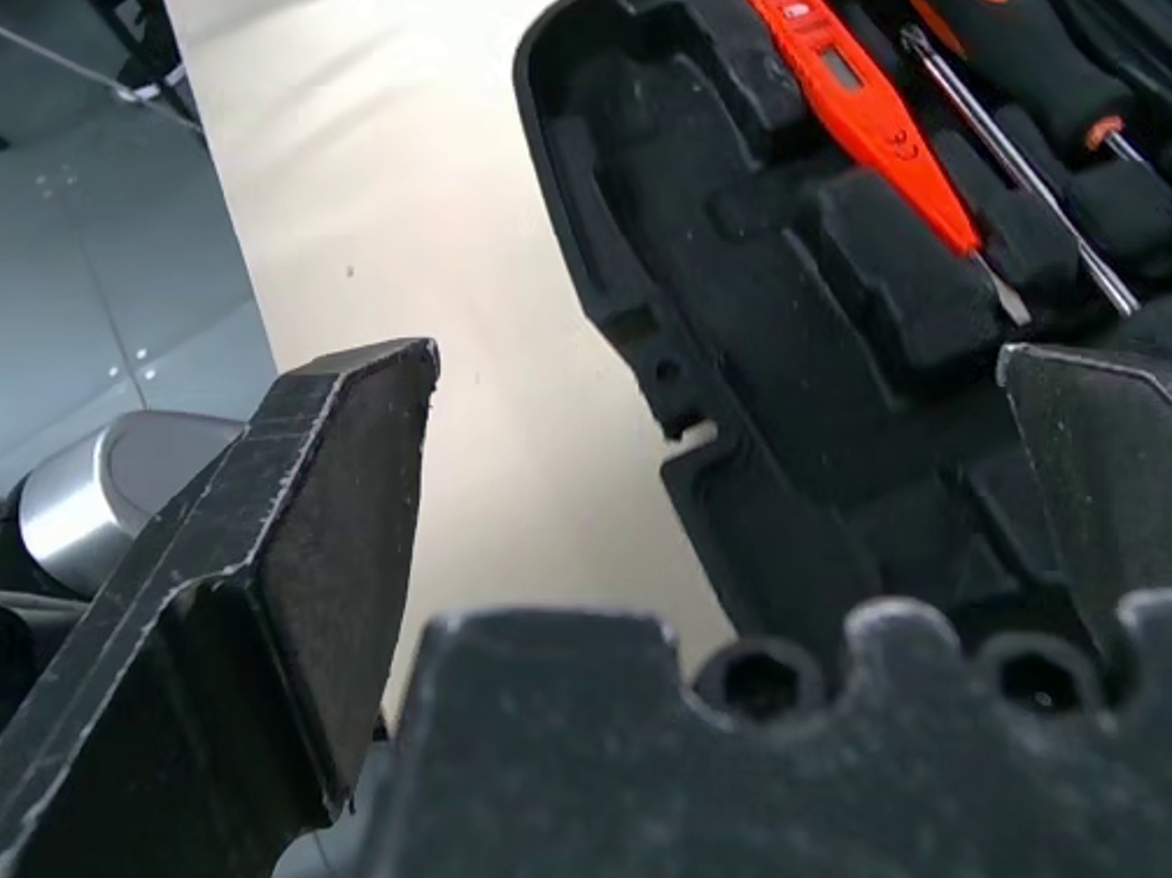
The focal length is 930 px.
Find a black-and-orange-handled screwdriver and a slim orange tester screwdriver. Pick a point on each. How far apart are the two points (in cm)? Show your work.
Black-and-orange-handled screwdriver: pixel (1021, 33), depth ≈ 21.9 cm
Slim orange tester screwdriver: pixel (870, 115), depth ≈ 21.6 cm
Offset across the image ≈ 4.2 cm
Depth offset = 21.9 - 21.6 = 0.3 cm
Distance = sqrt(offset across the image^2 + depth offset^2) = sqrt(4.2^2 + 0.3^2) = 4.2 cm
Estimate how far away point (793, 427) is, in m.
0.19
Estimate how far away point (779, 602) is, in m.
0.16
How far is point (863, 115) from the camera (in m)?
0.22
